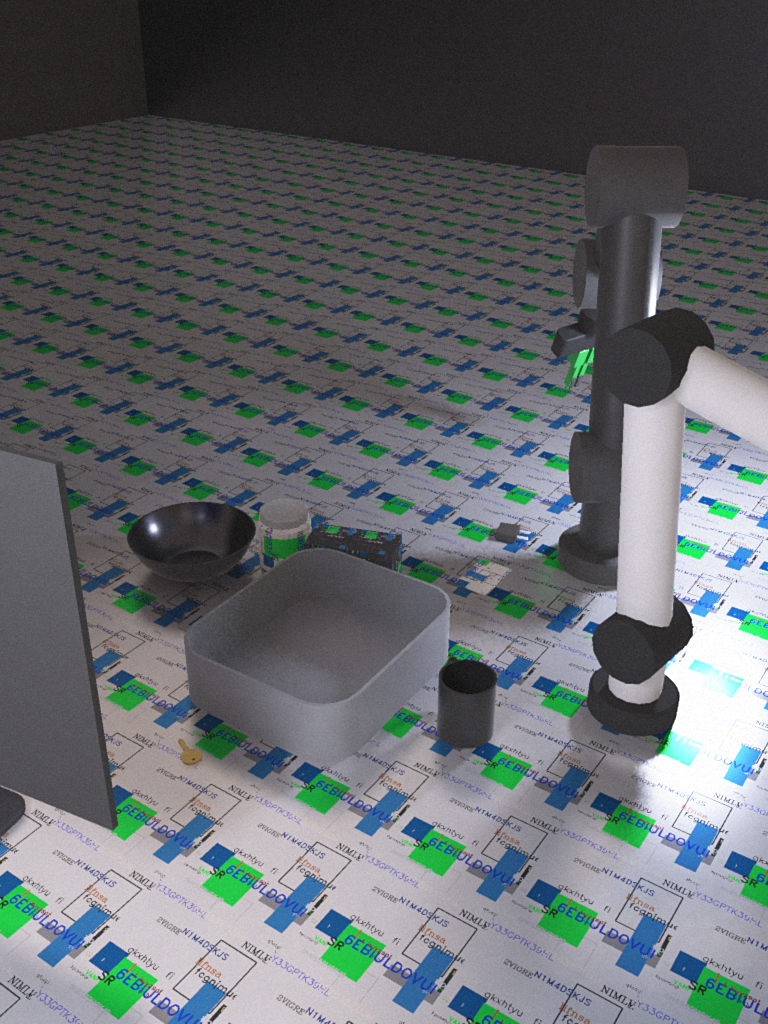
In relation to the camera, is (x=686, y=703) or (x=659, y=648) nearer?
(x=659, y=648)

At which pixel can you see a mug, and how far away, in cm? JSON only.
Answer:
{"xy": [462, 710], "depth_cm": 124.9}

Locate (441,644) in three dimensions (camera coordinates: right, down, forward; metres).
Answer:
(0.075, 0.174, 1.393)

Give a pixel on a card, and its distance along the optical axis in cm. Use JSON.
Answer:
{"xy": [483, 577], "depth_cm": 160.8}

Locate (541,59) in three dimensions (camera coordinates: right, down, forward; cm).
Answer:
(60.3, -173.3, 407.4)

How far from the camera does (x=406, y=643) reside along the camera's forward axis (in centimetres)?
145.6

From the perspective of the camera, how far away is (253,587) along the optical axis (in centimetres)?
143.7

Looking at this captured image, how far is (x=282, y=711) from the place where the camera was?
1243mm

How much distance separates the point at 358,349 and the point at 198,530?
906mm

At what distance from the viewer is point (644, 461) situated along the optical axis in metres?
1.159

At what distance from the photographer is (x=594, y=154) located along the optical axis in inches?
56.62

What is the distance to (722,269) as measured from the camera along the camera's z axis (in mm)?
3049

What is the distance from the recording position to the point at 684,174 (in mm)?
1400

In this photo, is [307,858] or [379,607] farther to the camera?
[379,607]

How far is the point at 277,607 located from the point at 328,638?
9.2 centimetres

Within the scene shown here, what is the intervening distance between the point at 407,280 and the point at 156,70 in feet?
9.696

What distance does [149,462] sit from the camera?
76.30 inches

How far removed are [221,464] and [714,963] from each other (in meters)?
1.218

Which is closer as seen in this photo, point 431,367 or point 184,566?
point 184,566
